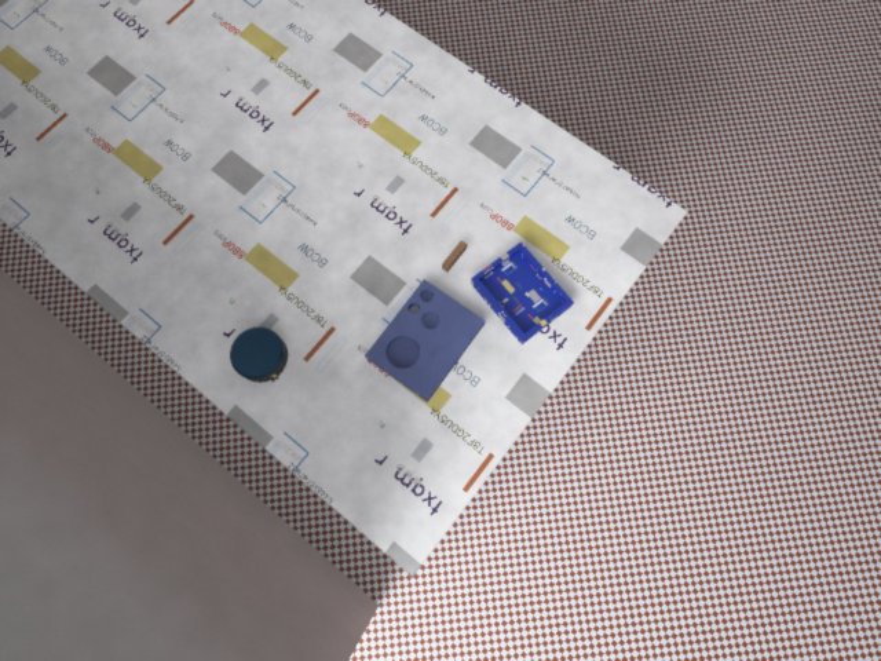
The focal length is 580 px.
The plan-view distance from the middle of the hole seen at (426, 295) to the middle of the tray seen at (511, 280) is 156 millimeters.
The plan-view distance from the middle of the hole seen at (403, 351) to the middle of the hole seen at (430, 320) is 68 millimeters.
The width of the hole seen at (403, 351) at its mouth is 54 millimeters.
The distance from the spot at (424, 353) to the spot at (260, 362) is 256 millimeters.
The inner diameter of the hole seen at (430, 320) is 29 millimeters.
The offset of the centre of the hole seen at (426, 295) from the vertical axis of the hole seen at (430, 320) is 42 millimeters.
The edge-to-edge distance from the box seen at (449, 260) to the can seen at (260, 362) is 287 millimeters.
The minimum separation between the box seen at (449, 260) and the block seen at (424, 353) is 38 millimeters.
